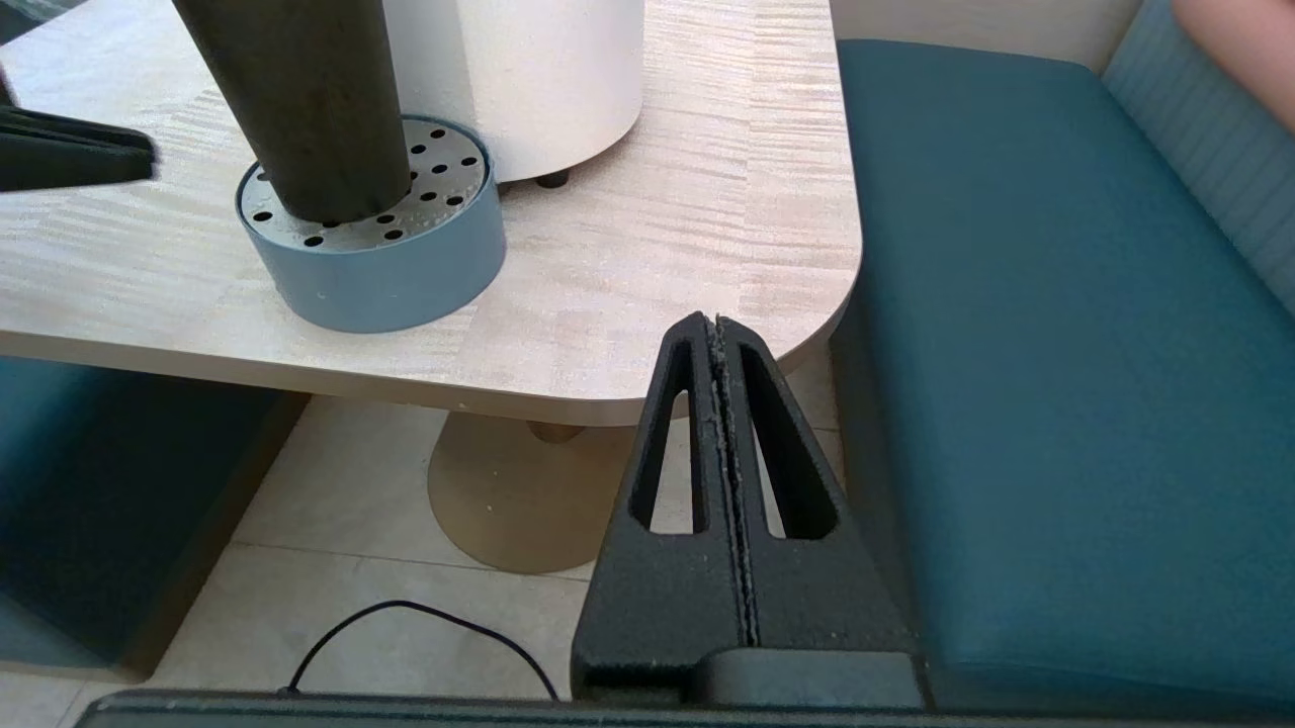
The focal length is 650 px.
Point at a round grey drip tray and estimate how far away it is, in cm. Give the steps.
Location: (375, 274)
Edge pixels: (266, 266), (497, 194)
Apparent size = sqrt((497 - 266)^2 + (266 - 194)^2) = 242 px
Physical size: about 11.2 cm
Distance from the camera = focal length * physical size / apparent size = 650 * 11.2 / 242 = 30.1 cm
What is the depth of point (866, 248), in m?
0.886
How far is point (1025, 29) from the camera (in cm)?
124.2
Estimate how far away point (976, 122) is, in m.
1.075
